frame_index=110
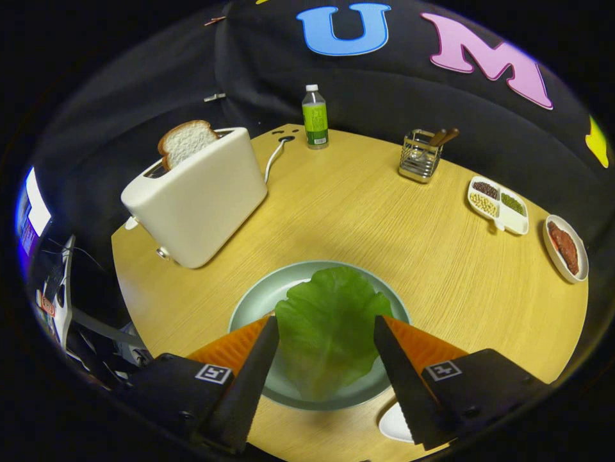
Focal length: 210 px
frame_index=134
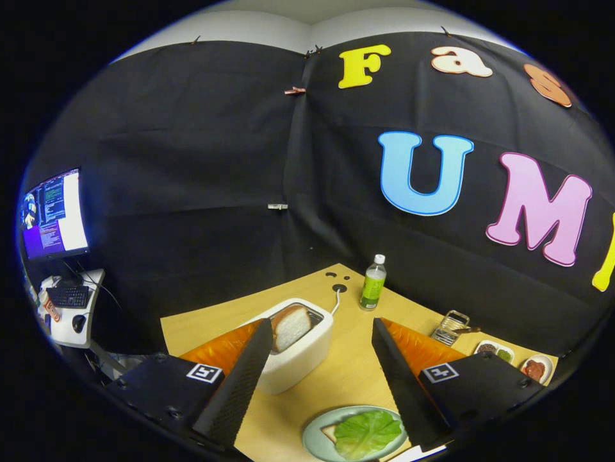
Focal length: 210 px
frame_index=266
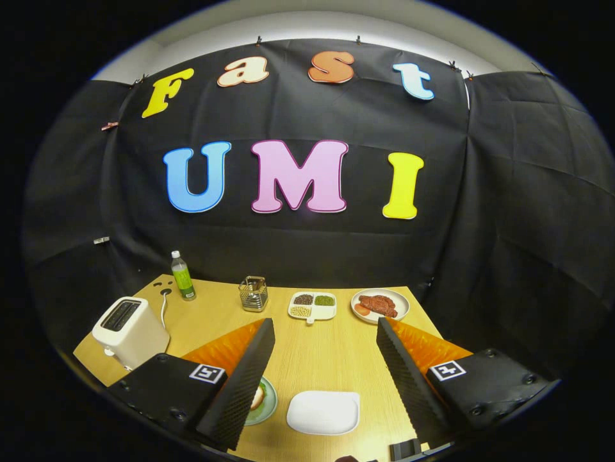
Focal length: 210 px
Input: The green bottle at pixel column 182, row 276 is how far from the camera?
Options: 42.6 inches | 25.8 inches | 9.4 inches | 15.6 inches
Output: 25.8 inches
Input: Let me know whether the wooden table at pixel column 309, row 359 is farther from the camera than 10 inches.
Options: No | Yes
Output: Yes
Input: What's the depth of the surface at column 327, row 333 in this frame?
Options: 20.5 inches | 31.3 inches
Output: 20.5 inches
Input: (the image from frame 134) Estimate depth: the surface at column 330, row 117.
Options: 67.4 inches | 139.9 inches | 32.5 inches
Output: 32.5 inches
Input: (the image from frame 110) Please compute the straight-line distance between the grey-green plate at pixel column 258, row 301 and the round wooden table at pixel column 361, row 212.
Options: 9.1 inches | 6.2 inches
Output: 9.1 inches
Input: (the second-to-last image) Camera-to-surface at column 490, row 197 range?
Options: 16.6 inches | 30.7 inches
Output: 16.6 inches
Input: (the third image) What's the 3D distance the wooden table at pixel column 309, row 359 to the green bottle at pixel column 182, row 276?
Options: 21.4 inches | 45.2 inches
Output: 21.4 inches
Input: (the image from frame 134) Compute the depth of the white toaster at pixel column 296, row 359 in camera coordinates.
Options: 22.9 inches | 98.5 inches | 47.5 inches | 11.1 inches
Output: 11.1 inches
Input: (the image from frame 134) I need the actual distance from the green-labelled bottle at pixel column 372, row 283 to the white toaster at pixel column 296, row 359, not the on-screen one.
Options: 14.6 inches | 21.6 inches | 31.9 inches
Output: 14.6 inches
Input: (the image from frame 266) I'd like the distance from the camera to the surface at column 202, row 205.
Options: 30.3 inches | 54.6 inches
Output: 30.3 inches
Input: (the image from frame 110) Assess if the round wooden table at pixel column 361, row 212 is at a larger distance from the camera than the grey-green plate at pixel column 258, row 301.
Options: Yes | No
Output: Yes
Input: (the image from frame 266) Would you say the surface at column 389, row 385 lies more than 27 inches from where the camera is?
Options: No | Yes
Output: No
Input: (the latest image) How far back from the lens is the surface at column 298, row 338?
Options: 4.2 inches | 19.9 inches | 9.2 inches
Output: 19.9 inches
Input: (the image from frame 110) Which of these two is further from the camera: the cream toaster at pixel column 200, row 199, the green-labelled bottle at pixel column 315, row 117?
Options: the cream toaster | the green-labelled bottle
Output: the green-labelled bottle
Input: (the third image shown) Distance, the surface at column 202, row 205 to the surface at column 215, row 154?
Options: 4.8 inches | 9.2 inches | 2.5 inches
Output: 9.2 inches
